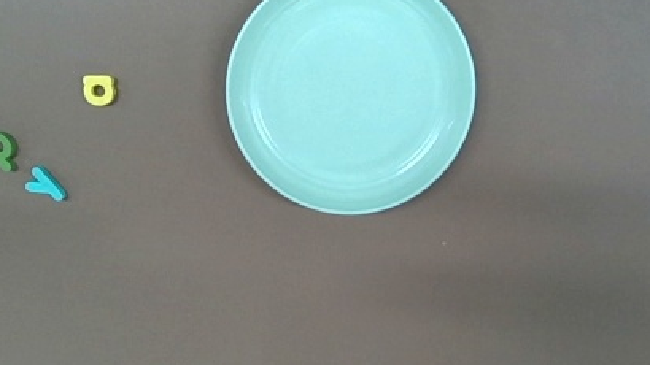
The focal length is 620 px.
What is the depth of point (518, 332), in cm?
56.7
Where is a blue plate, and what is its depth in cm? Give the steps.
Pixel: (350, 86)
Edges: (226, 89), (474, 89)
Size in the image = 474 - 226 = 248 px
True size ≈ 19.9 cm
Distance from the camera = focal length * true size / size in the image = 620 * 19.9 / 248 = 49.8 cm
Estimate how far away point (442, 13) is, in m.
0.478
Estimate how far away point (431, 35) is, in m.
0.490
